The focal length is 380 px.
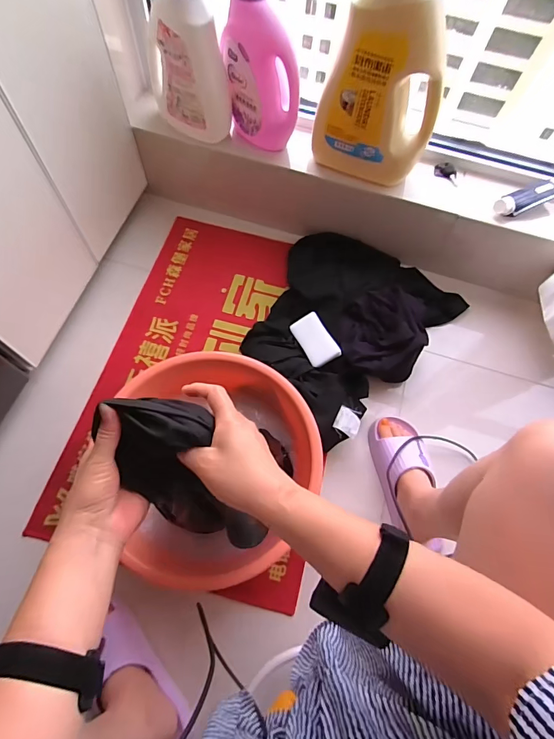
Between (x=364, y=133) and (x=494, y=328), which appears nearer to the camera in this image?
(x=364, y=133)

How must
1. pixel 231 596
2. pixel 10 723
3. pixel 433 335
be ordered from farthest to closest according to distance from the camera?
pixel 433 335 > pixel 231 596 > pixel 10 723

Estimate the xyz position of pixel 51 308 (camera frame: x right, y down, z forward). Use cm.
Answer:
(-45.2, -12.3, 76.8)

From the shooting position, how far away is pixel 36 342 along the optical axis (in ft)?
2.489

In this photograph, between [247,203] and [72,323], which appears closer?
[72,323]

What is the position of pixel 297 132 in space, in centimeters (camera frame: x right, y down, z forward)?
(4.5, -51.4, 83.1)

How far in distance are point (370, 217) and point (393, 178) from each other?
0.169 m

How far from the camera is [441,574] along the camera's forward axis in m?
0.284

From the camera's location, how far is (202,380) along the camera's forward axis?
27.57 inches

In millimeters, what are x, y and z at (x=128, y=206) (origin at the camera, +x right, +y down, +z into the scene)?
(-364, -398, 938)

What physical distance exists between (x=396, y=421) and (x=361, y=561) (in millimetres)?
526

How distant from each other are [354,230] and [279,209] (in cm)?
21.7

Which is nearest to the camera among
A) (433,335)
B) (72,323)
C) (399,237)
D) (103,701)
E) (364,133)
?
(103,701)

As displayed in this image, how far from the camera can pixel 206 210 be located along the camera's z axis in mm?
1050

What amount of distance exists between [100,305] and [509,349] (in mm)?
1060

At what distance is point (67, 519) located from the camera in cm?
32.0

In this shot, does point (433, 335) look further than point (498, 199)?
Yes

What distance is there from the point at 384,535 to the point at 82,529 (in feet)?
0.816

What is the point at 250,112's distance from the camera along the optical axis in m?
0.797

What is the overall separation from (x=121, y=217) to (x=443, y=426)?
1237 mm

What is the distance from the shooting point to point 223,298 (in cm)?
90.8

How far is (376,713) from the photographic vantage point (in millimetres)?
354

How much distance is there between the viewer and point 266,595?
661 millimetres
